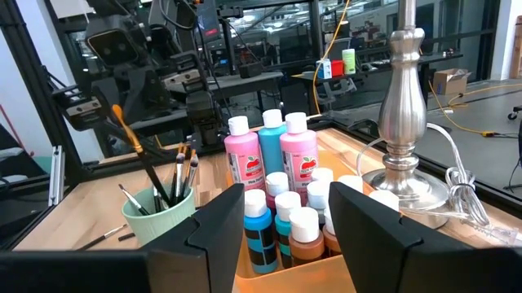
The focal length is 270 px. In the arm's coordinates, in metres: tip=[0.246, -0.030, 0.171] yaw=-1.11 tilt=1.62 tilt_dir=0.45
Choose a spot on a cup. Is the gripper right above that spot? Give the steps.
Cup: pixel (149, 226)
Going straight down, the gripper lands: below the image
Gap right in the image ≈ -0.151 m
Gap up in the image ≈ 0.141 m
Image right, in the arm's axes = (cos(yaw), sin(yaw)) = (cos(-1.11), sin(-1.11)) = (0.445, -0.896)
Image up, in the arm's axes = (-sin(yaw), cos(yaw)) = (0.896, 0.445)
Move = gap right * image right + gap up * image up = -0.151 * (0.445, -0.896) + 0.141 * (0.896, 0.445) = (0.059, 0.198) m
Target = tip + move = (0.246, -0.030) + (0.059, 0.198) = (0.305, 0.168) m
Length of the move = sqrt(0.059^2 + 0.198^2) = 0.207 m
Lined up (within 0.02 m)? 0.207 >= 0.02, so no
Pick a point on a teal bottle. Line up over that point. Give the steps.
Teal bottle: pixel (274, 129)
Going straight down, the gripper lands: below the image
Gap right in the image ≈ -0.005 m
Gap up in the image ≈ 0.278 m
Image right, in the arm's axes = (cos(yaw), sin(yaw)) = (cos(-1.11), sin(-1.11)) = (0.445, -0.896)
Image up, in the arm's axes = (-sin(yaw), cos(yaw)) = (0.896, 0.445)
Move = gap right * image right + gap up * image up = -0.005 * (0.445, -0.896) + 0.278 * (0.896, 0.445) = (0.247, 0.128) m
Target = tip + move = (0.246, -0.030) + (0.247, 0.128) = (0.493, 0.098) m
Length of the move = sqrt(0.247^2 + 0.128^2) = 0.278 m
Lined up to begin with (within 0.02 m)? 0.278 >= 0.02, so no
